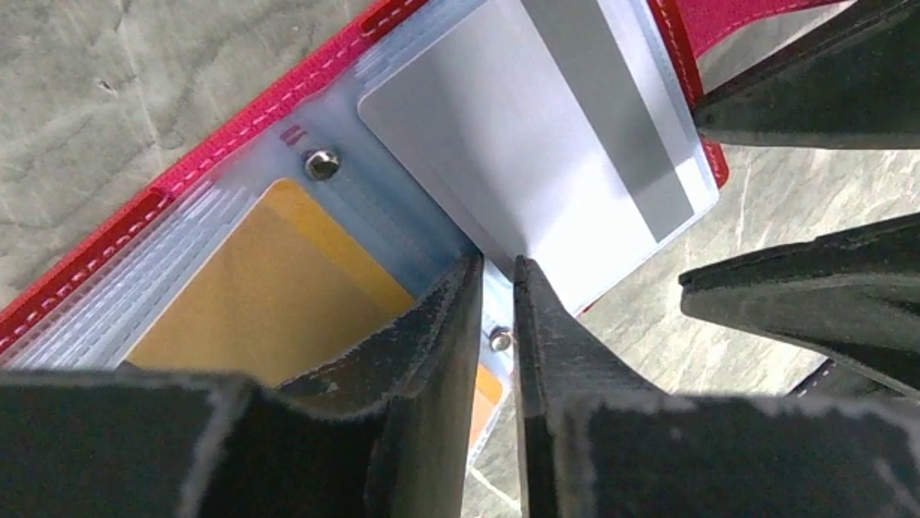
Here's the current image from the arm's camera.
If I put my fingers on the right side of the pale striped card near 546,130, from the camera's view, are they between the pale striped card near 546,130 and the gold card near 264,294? no
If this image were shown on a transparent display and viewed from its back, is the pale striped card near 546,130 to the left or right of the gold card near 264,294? left
